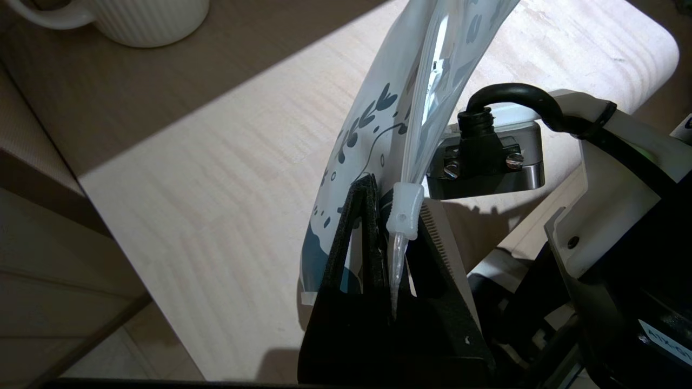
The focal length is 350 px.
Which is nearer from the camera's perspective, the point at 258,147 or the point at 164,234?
the point at 164,234

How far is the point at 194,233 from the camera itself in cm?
21.8

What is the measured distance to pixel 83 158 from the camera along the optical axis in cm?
23.0

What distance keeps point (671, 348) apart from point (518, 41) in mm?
268

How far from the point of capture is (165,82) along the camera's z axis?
25.5cm

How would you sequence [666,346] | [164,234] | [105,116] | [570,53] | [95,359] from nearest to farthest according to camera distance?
[666,346], [164,234], [105,116], [570,53], [95,359]

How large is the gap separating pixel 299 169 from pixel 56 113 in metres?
0.172

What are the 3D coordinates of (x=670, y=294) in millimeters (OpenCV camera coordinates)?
(107, 31, 114)

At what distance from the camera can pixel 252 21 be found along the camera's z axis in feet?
0.924

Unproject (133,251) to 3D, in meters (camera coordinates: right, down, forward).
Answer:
(-0.128, 0.031, 0.211)

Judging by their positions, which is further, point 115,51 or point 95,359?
point 95,359

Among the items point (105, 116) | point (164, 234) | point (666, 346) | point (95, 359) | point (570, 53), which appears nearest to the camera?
point (666, 346)

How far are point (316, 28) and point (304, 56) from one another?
32 millimetres

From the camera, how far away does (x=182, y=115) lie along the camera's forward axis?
246mm

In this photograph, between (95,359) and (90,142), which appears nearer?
(90,142)

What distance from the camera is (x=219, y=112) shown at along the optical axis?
0.249m

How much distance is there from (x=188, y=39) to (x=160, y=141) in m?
0.091

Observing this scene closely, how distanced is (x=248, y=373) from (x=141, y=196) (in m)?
0.128

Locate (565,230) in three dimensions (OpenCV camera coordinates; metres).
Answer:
(0.091, 0.013, 0.144)

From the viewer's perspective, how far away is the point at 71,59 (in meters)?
0.256

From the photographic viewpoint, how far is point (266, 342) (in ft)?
0.656

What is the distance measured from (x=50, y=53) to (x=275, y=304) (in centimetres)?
24.9

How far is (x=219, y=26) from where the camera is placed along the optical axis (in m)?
0.277
